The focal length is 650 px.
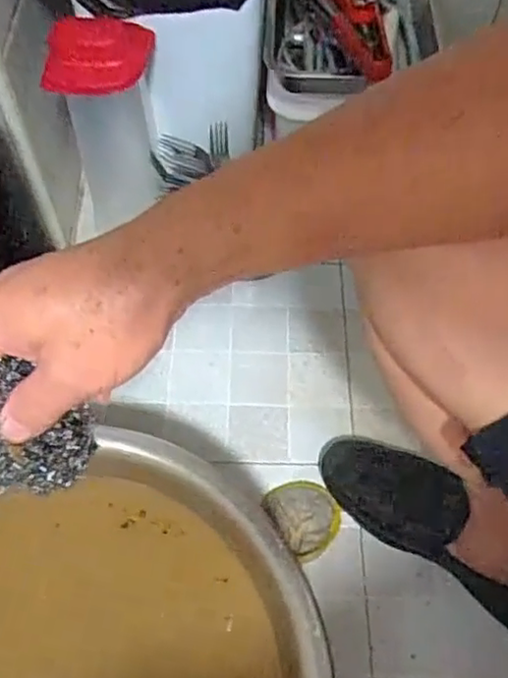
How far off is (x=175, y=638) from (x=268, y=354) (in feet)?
1.242

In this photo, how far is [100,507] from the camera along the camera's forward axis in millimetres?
624

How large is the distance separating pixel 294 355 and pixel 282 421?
0.094 m

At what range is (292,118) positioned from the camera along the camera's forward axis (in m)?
0.871

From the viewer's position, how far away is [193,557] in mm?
606

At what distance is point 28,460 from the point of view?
33.4 centimetres

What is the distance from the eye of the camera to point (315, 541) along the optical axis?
70.4 centimetres

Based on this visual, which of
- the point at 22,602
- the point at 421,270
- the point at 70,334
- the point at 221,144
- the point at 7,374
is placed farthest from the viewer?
the point at 221,144

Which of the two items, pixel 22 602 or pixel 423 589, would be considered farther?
pixel 423 589

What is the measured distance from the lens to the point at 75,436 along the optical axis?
13.26 inches

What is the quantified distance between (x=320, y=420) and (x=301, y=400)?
35mm

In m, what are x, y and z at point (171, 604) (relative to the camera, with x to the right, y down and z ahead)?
(-0.077, 0.247, 0.590)

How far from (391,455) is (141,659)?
1.012 feet

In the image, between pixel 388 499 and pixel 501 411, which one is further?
pixel 388 499

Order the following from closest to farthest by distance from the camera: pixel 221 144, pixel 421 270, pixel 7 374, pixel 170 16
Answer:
1. pixel 7 374
2. pixel 421 270
3. pixel 170 16
4. pixel 221 144

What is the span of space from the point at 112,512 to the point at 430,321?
0.386m

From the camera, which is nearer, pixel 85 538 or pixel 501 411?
pixel 501 411

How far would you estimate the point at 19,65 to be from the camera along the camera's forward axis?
817 millimetres

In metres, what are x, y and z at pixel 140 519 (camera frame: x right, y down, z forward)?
(-0.111, 0.176, 0.622)

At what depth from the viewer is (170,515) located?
0.621 meters

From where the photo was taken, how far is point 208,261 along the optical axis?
29.2 centimetres

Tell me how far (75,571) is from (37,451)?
318 mm

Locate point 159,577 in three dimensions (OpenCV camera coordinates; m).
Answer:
(-0.089, 0.226, 0.602)
